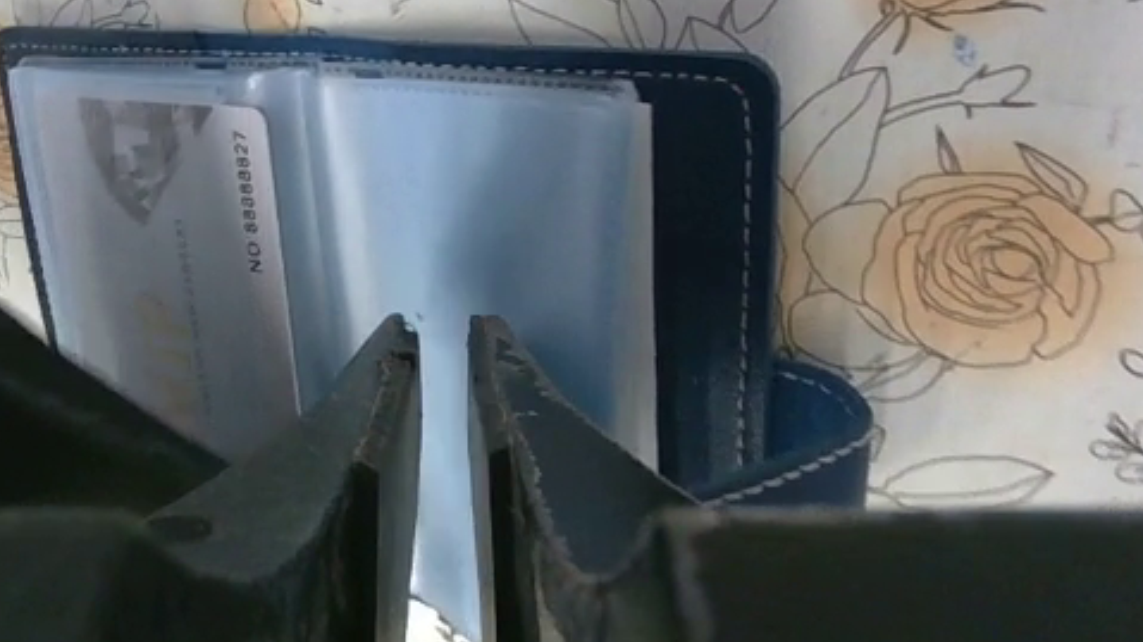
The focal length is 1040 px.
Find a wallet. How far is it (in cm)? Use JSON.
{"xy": [287, 187], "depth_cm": 16.7}
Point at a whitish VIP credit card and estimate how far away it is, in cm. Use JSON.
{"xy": [189, 349], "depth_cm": 18.9}
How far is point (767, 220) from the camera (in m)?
0.138
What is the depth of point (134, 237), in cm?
18.7
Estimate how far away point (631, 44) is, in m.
0.143
